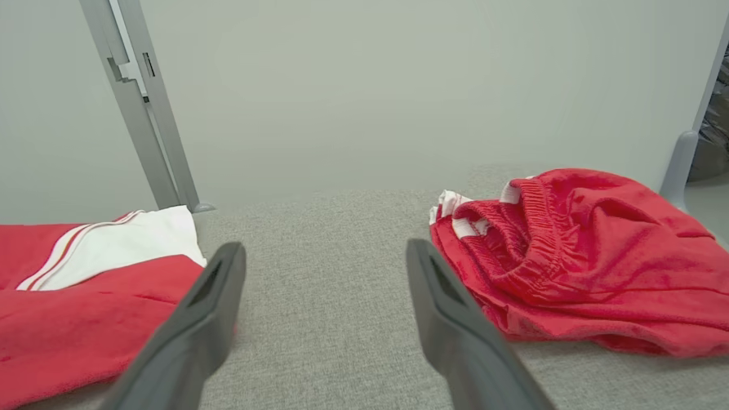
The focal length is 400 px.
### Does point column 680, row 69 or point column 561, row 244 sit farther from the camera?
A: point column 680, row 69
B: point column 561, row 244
A

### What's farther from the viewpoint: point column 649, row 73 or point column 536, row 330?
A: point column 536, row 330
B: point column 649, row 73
B

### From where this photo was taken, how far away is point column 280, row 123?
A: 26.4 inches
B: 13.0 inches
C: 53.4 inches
A

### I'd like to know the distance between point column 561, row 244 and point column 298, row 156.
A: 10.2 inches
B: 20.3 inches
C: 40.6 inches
B

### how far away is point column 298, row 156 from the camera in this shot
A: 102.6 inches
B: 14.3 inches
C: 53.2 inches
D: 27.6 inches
D

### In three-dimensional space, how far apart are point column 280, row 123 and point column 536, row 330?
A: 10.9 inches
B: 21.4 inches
B

